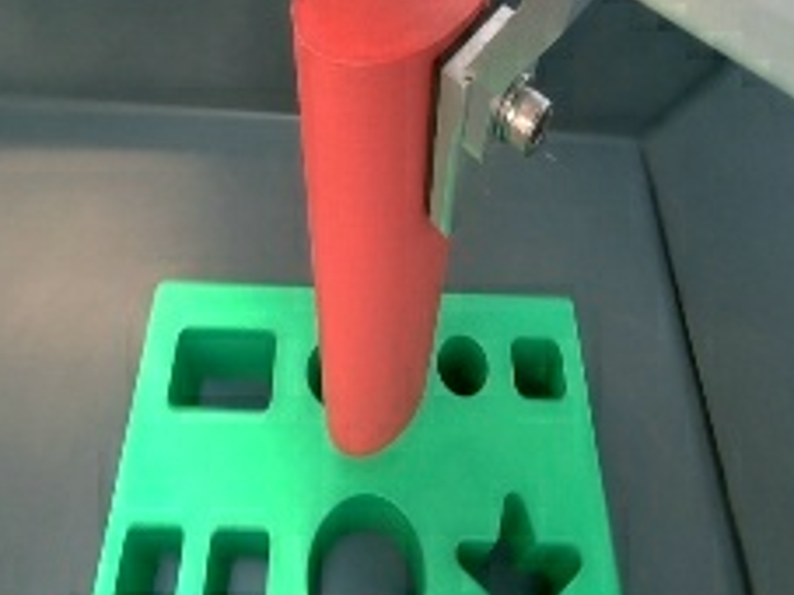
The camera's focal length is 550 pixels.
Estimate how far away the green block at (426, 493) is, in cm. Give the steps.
Physical span ≈ 23.1 cm
Edge pixels: (117, 493), (603, 493)
Span in the image = 603 − 117 = 486 px
Distance from the camera = focal length × physical span ÷ span in the image = 550 × 23.1 ÷ 486 = 26.1 cm
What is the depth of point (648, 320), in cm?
35.9
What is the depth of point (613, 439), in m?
0.32
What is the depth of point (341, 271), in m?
0.15
